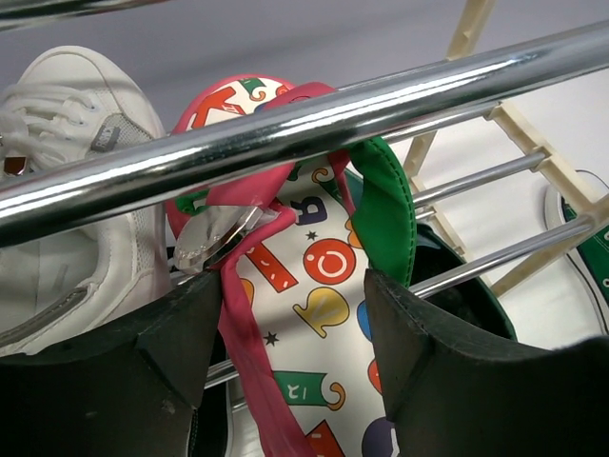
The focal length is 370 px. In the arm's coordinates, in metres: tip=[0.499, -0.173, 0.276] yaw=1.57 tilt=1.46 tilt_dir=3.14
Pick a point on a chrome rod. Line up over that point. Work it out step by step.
Chrome rod: pixel (314, 119)
Where the gripper would land: (293, 302)
Gap right in the picture ≈ 0.007 m
Gap up in the picture ≈ 0.011 m
Picture right, in the arm's axes = (cos(yaw), sin(yaw)) = (cos(1.57), sin(1.57)) = (0.001, 1.000)
Picture up, in the arm's axes = (-sin(yaw), cos(yaw)) = (-1.000, 0.001)
Move = gap right · picture right + gap up · picture up = 0.007 · (0.001, 1.000) + 0.011 · (-1.000, 0.001) = (-0.011, 0.007) m
Target = tip + move = (0.499, -0.173) + (-0.011, 0.007) = (0.488, -0.166) m
Distance to move = √((-0.011)² + 0.007²) = 0.013 m
Lined up already (within 0.02 m)? 0.013 < 0.02, so yes
